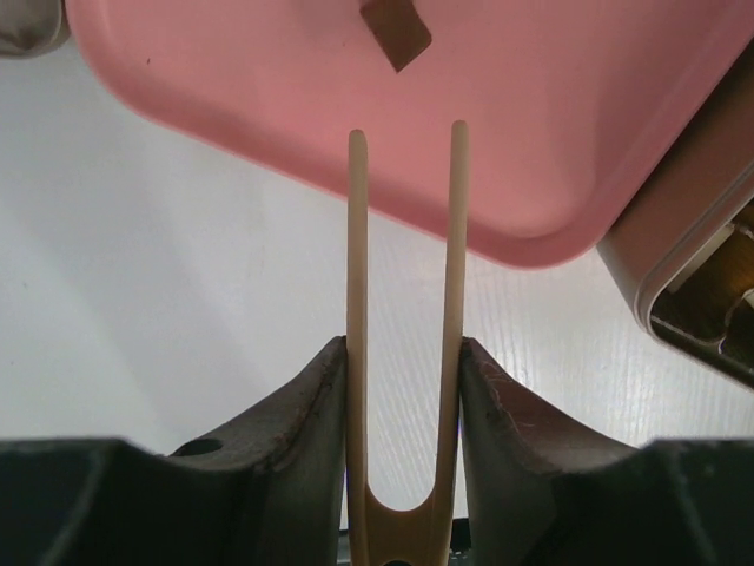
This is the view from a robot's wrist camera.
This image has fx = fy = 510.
Query: How much approach distance remains between the fingertips and the lone brown chocolate? Not visible? Then just say 'not visible'.
Result: 0.09m
Query: Locate a pink tray and estimate the distance from the camera (m). Not visible? Then just say 'not visible'.
Result: column 569, row 142, 0.21m
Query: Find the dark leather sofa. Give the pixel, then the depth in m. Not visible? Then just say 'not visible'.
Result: not visible
